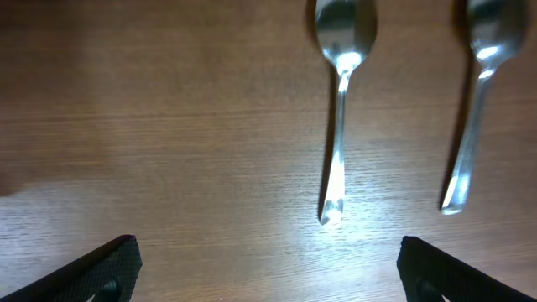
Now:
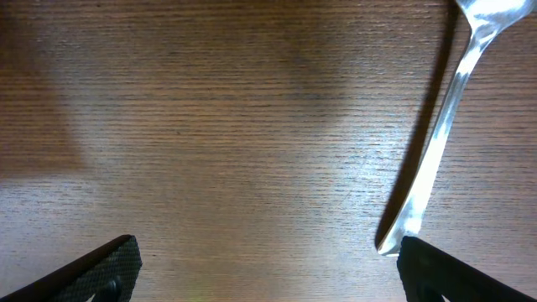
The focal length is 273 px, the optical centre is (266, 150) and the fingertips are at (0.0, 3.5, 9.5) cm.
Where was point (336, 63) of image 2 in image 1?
[276, 92]
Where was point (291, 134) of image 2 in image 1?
[253, 137]
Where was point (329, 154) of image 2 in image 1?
[278, 149]
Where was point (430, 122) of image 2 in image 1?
[335, 125]
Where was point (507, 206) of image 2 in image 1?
[395, 180]
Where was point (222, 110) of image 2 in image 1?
[209, 122]
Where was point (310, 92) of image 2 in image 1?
[262, 109]
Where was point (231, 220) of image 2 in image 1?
[214, 206]
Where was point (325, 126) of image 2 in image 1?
[274, 130]
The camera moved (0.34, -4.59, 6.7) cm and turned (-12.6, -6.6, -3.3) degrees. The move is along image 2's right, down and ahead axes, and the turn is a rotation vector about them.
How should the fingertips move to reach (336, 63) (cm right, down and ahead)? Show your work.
Same point in image 1: (276, 92)
Lens distortion: small
With the camera's turn undone = (276, 92) rotated by (12.6, 6.6, 3.3) degrees = (315, 26)
Parallax in y = 26 - 63 = -37 px
Pixels from centre = 26 - 150 = -124 px
Depth = (focal length · move down - pixels from centre · move ahead) / parallax = (273 · (-4.59) - (-124) · 6.7) / (-37) = (-1253.07 - (-830.8)) / (-37) = -422.27 / (-37) = 11.4 cm
Right of the camera = (x - centre x) · depth / focal length = (336 - 266) · 11.4 / 273 = 2.9 cm
Down from the camera = (y - centre y) · depth / focal length = (63 - 150) · 11.4 / 273 = -3.6 cm
From the fingertips = (right, down, depth) - fingertips = (2.9, -3.6, 11.4) - (0.0, 3.5, 9.5) = (2.9, -7.1, 1.9) cm
Between the fingers? no
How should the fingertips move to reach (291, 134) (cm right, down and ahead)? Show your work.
Same point in image 1: (253, 137)
Lens distortion: small
With the camera's turn undone = (253, 137) rotated by (12.6, 6.6, 3.3) degrees = (287, 75)
Parallax in y = 75 - 134 = -59 px
Pixels from centre = 75 - 150 = -75 px
Depth = (focal length · move down - pixels from centre · move ahead) / parallax = (273 · (-4.59) - (-75) · 6.7) / (-59) = (-1253.07 - (-502.5)) / (-59) = -750.57 / (-59) = 12.7 cm
Right of the camera = (x - centre x) · depth / focal length = (291 - 266) · 12.7 / 273 = 1.2 cm
Down from the camera = (y - centre y) · depth / focal length = (134 - 150) · 12.7 / 273 = -0.7 cm
From the fingertips = (right, down, depth) - fingertips = (1.2, -0.7, 12.7) - (0.0, 3.5, 9.5) = (1.2, -4.2, 3.2) cm
Between the fingers? no
